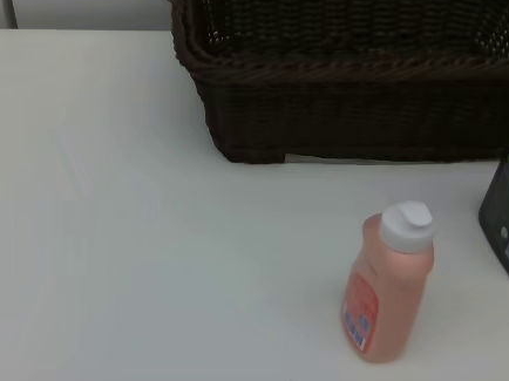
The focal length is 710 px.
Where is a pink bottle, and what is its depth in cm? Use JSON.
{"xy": [387, 283], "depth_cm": 38.8}
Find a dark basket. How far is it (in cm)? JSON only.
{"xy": [370, 70], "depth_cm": 46.9}
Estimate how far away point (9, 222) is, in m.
0.514
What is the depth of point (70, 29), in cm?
72.3
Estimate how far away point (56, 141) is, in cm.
57.3
